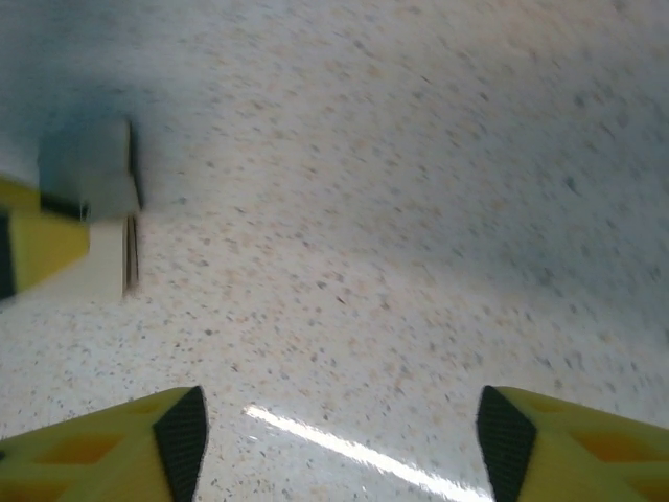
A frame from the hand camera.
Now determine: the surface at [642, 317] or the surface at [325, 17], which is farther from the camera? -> surface at [325, 17]
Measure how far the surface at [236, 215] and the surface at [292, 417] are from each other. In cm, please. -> 10.4
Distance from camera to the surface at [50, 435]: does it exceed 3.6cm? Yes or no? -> yes
